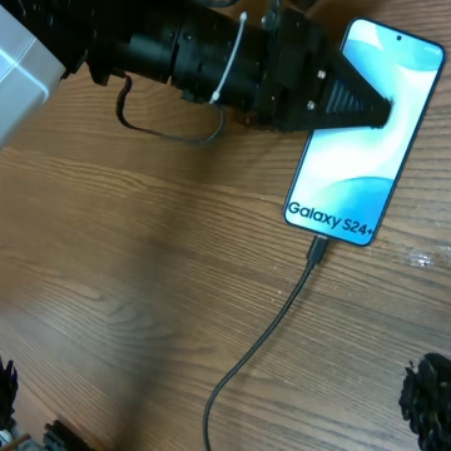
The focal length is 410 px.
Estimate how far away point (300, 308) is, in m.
0.361
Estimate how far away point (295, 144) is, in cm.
36.7
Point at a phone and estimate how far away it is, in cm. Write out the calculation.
Location: (352, 160)
Edge pixels: (327, 234), (401, 32)
Size in the image = √((401 - 327)² + (234 - 32)²) = 215 px
True size ≈ 16.2 cm
Distance from the camera = focal length · true size / size in the image = 410 · 16.2 / 215 = 30.9 cm
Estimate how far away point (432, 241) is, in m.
0.299
